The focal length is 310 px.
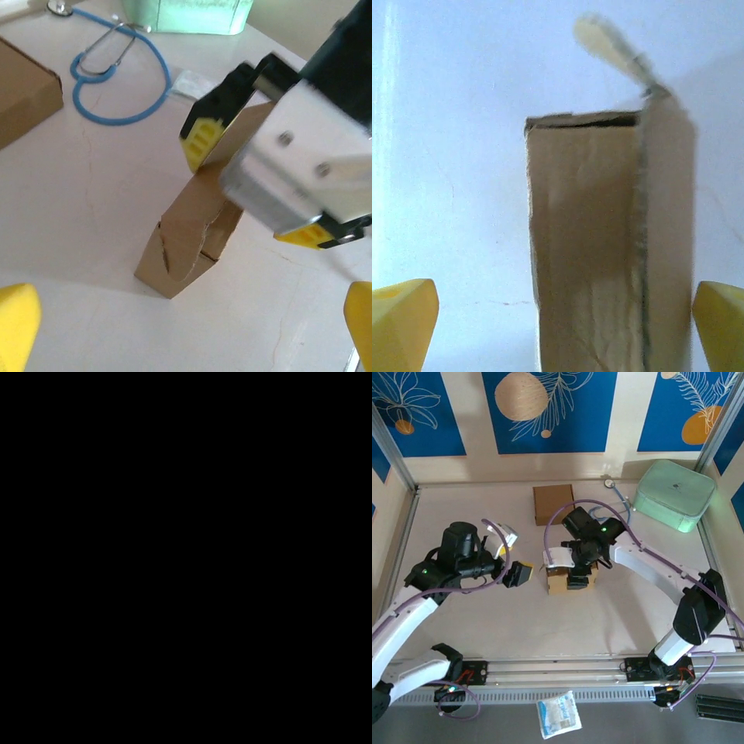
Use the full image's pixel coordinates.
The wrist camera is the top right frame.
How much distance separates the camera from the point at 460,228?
9.30 inches

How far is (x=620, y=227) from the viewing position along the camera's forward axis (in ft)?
0.290

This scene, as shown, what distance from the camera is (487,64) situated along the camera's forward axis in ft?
0.753

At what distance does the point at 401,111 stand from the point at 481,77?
64mm

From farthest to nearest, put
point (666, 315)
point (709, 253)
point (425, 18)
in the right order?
1. point (709, 253)
2. point (425, 18)
3. point (666, 315)

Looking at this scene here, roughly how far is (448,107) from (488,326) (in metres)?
0.175

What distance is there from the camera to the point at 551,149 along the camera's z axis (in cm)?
8.9

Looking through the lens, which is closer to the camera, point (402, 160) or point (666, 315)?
point (666, 315)

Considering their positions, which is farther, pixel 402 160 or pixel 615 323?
pixel 402 160

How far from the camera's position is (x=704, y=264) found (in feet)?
0.879

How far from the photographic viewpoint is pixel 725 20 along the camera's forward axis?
0.828 feet

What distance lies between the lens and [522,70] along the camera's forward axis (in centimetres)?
23.3

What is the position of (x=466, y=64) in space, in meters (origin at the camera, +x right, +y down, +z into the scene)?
(-0.069, -0.091, 0.228)

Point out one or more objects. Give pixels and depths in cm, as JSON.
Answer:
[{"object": "box", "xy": [595, 248], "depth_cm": 9.0}]

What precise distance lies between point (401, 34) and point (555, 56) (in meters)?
0.112

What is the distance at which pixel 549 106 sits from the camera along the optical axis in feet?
0.782

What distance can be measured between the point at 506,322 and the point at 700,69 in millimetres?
264

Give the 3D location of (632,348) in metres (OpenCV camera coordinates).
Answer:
(0.023, 0.049, 0.091)
